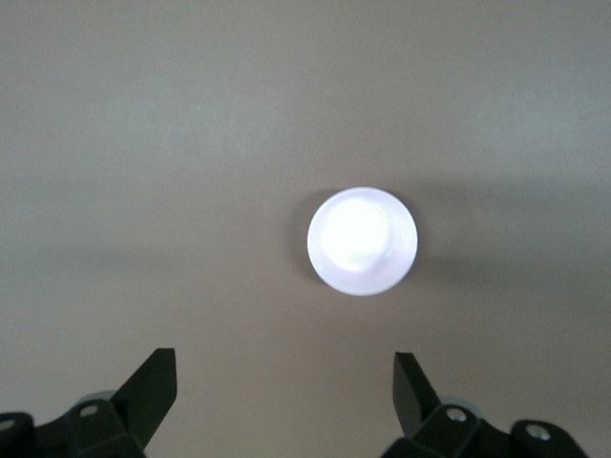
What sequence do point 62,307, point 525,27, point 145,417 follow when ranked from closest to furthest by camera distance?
point 145,417, point 525,27, point 62,307

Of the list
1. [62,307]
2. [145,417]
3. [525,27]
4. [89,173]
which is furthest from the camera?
[62,307]

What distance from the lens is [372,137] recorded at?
0.423m

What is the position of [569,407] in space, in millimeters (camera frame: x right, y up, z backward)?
(336, -225, -472)

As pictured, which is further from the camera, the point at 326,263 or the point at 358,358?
the point at 358,358

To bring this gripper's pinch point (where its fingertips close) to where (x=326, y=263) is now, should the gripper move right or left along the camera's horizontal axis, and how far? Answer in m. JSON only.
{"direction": "right", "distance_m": 0.031}

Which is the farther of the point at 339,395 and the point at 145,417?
the point at 339,395

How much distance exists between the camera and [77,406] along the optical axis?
0.107m

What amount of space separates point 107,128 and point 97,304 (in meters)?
0.227

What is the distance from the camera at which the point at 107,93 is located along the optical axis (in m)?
0.428

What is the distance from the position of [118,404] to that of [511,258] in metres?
0.445

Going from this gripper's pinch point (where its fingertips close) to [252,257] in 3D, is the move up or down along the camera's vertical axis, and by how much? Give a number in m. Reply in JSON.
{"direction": "up", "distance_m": 0.033}

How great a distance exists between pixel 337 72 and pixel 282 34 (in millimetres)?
73

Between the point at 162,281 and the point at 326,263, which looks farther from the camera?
the point at 162,281

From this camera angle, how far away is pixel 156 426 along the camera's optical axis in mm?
135

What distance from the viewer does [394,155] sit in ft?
1.397

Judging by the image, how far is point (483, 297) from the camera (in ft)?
1.485

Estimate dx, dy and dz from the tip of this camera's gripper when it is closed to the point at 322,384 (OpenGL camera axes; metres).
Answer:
(0.028, -0.137, -0.324)

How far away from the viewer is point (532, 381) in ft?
1.538

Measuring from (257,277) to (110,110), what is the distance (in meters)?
0.264

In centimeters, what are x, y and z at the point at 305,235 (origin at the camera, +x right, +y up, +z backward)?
(-0.3, -0.2, -45.1)

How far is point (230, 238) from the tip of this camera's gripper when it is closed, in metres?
0.309

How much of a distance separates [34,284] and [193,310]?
214mm

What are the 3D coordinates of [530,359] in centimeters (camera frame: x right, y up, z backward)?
(28.0, -16.0, -46.4)

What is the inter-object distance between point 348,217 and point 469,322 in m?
0.203

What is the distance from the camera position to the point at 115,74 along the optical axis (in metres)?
0.424

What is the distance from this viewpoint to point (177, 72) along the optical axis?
1.376 ft
